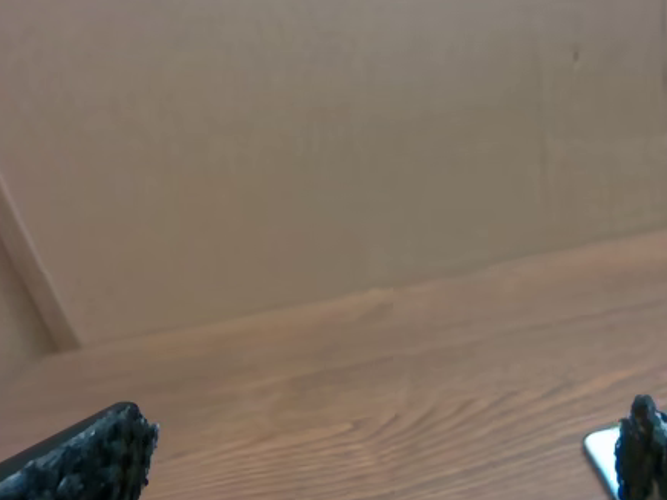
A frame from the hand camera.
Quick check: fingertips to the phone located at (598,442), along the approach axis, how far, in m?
Around 0.171 m
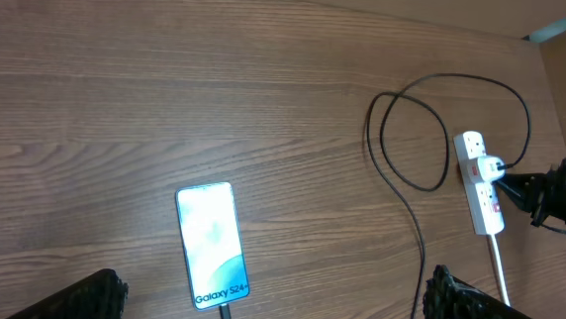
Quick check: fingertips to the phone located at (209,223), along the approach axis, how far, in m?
Around 0.287 m
